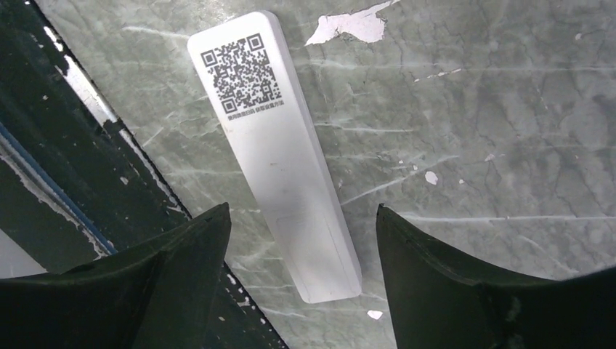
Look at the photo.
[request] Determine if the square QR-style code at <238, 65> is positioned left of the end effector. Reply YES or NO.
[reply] YES
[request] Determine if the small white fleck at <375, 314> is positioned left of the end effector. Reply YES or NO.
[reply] NO
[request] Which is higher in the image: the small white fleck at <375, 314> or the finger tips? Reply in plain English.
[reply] In the image, the finger tips appear higher than the small white fleck at <375, 314>.
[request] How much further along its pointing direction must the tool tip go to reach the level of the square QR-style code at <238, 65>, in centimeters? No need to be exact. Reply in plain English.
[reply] Along the gripper's pointing direction, the square QR-style code at <238, 65> lies ahead of the fingertips by 3 cm.
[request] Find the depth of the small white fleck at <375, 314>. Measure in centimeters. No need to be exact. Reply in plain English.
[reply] From the viewpoint of this photo, the small white fleck at <375, 314> is 21 cm away.
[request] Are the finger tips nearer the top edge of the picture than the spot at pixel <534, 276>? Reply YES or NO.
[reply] YES.
